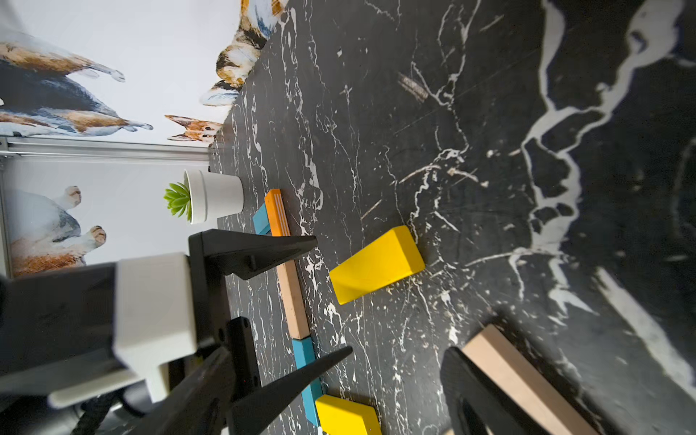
The distance from the camera to the white pot seen at column 216, row 195 is 42.4 cm.
The off-center distance of the white pot seen at column 216, row 195 from the gripper centerline is 21.5 cm to the left.
